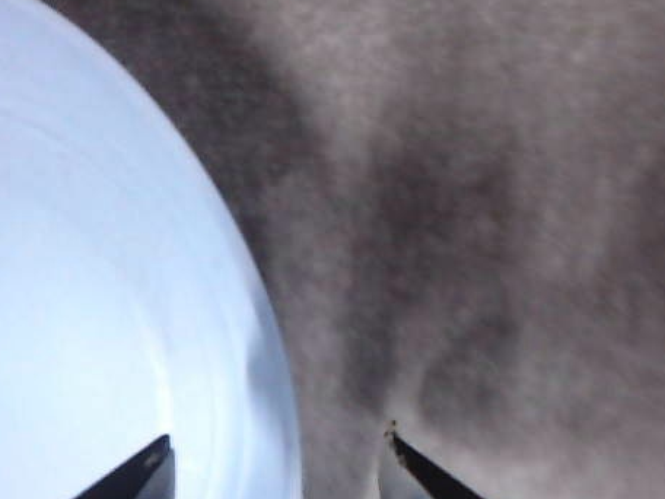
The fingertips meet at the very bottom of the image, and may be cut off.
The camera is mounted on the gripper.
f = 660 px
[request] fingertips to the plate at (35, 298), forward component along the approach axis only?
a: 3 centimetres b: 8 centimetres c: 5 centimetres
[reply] c: 5 centimetres
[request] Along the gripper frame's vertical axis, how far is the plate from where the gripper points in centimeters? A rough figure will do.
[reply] up: 2 centimetres
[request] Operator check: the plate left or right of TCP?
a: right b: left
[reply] b: left
